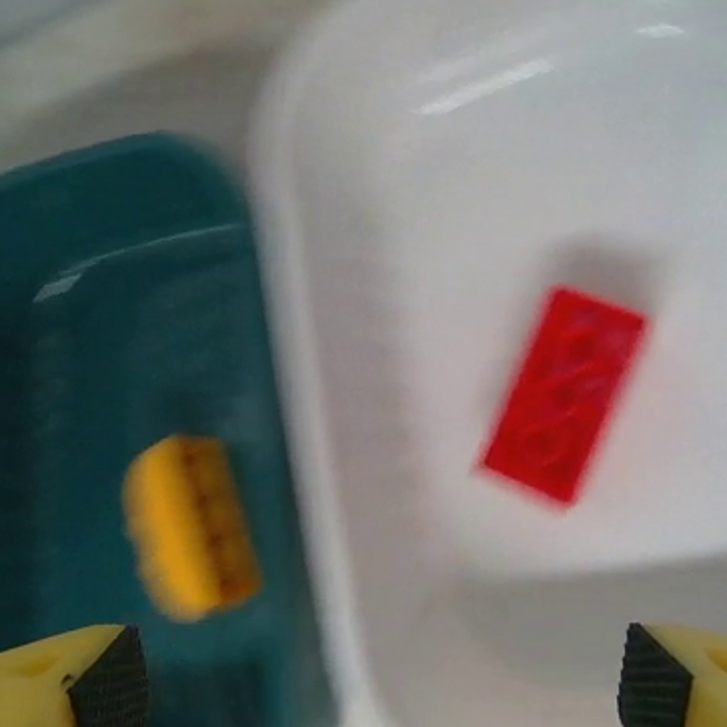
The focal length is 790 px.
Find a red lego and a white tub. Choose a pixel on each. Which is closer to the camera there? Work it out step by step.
Red lego: at (587, 339), depth ≈ 24.3 cm
White tub: at (613, 97), depth ≈ 26.9 cm
Compare the depths: 24.3 < 26.9
Closer to the camera: red lego
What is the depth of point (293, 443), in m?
0.238
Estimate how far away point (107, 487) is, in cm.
33.7
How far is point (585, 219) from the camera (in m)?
0.270
